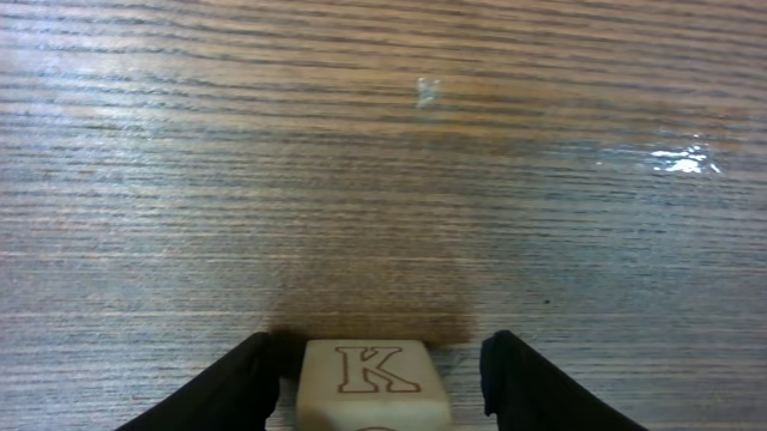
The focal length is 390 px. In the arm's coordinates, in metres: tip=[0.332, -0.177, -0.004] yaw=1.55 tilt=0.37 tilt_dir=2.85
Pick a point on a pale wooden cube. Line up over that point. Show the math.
Pale wooden cube: pixel (372, 389)
Going straight down, the gripper lands at: (380, 353)
Offset right in the picture ≈ -0.003 m
Offset up in the picture ≈ 0.001 m
Picture right, in the arm's axes = (cos(yaw), sin(yaw)) = (cos(1.55), sin(1.55)) = (0.021, 1.000)
Picture up, in the arm's axes = (-sin(yaw), cos(yaw)) = (-1.000, 0.021)
Move = offset right × picture right + offset up × picture up = -0.003 × (0.021, 1.000) + 0.001 × (-1.000, 0.021) = (-0.001, -0.003) m
Goal = tip + move = (0.332, -0.177) + (-0.001, -0.003) = (0.331, -0.180) m
Length of the move = √((-0.001)² + (-0.003)²) = 0.003 m
Lined up to begin with (within 0.02 m)? 0.003 < 0.02, so yes
